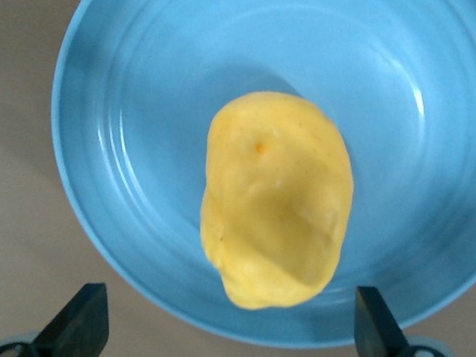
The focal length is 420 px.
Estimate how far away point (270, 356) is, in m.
0.234
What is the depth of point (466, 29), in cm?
16.0
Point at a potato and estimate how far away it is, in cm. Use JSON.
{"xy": [277, 200], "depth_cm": 15.0}
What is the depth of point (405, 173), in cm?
18.5
